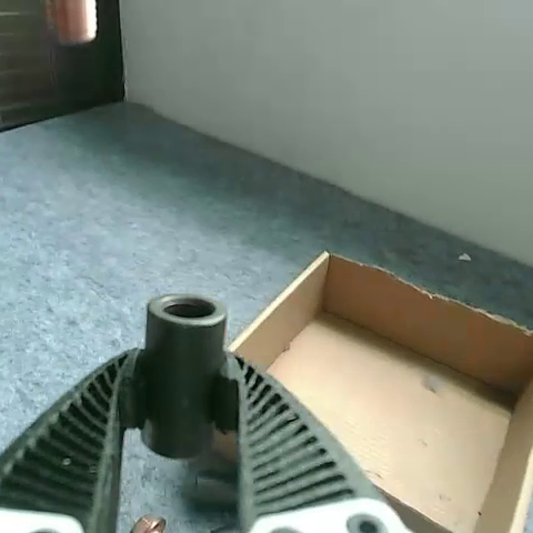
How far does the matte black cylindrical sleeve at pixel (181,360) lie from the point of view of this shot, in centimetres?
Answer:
Approximately 11.1 centimetres
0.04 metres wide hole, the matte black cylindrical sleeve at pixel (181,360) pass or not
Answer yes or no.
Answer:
Yes
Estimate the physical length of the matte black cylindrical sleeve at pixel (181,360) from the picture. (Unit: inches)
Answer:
Approximately 1.5 inches
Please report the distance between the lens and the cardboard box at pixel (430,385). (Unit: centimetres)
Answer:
Approximately 32.4 centimetres
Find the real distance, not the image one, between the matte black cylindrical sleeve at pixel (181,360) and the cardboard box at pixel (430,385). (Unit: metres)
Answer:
Approximately 0.265 metres
